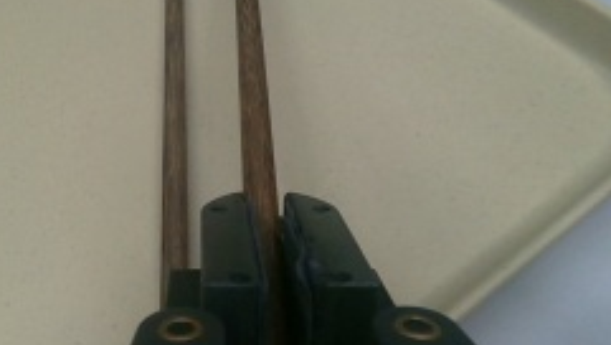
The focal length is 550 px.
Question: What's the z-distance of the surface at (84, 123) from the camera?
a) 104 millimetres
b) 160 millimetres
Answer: b) 160 millimetres

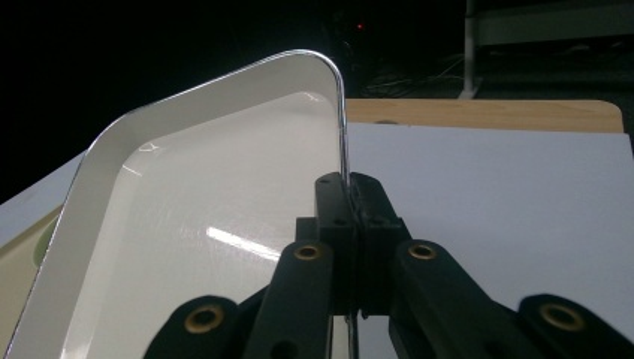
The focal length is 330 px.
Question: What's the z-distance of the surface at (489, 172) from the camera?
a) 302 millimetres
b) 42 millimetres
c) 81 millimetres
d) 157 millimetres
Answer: a) 302 millimetres

